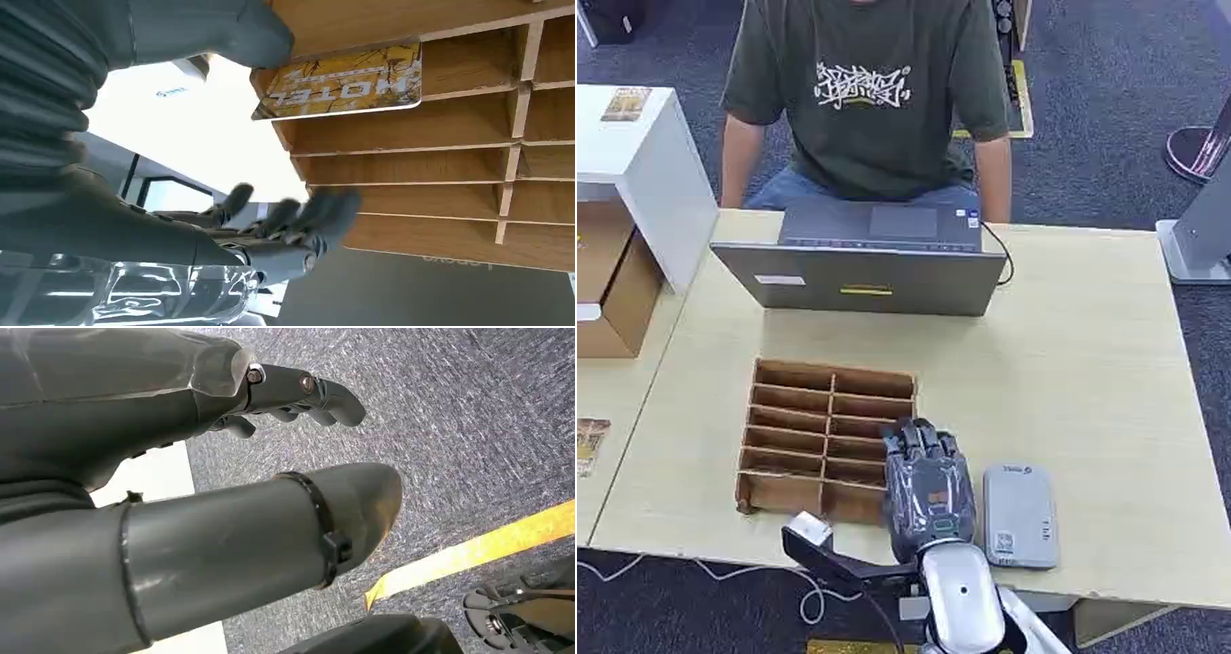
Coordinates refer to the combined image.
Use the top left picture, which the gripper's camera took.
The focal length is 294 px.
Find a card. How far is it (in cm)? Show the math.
Position in the image: (345, 79)
Edges: (267, 88), (421, 74)
Span in pixels = √((421 − 267)² + (88 − 74)²) = 155 px
Real span ≈ 5.5 cm
Depth = focal length × real span ÷ span in pixels = 294 × 5.5 ÷ 155 = 10.4 cm
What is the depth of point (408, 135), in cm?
14.0
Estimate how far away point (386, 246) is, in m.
0.195
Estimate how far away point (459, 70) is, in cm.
11.5
